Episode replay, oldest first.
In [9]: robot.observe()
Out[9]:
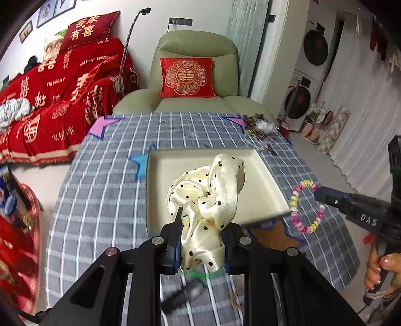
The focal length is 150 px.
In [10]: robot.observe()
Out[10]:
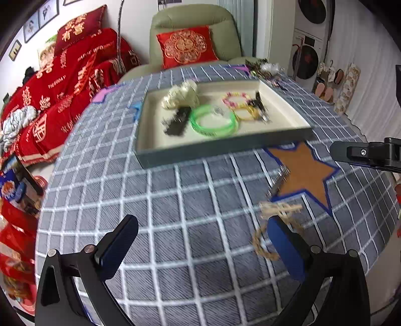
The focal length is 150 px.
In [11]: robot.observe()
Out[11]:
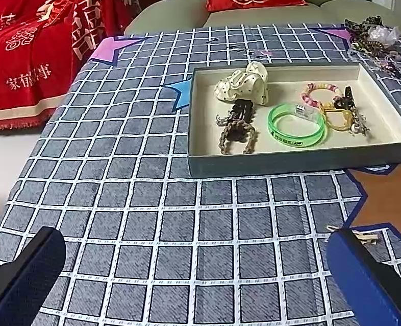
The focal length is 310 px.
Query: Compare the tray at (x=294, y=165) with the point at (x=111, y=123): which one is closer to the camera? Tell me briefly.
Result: The tray at (x=294, y=165), I think.
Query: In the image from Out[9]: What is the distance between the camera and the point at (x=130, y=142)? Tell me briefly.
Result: Close to 415 millimeters.
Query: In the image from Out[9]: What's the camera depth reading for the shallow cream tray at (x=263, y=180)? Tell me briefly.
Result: Looks like 380 millimeters.
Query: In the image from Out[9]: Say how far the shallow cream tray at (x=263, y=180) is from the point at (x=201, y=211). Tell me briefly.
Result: Best guess: 332 millimeters.
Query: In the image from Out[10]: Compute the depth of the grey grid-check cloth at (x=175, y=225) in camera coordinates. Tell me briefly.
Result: The grey grid-check cloth at (x=175, y=225) sits about 162 millimeters away.
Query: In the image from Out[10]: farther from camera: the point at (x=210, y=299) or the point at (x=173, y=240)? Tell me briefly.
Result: The point at (x=173, y=240).
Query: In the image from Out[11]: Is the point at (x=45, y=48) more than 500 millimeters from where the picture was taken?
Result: Yes
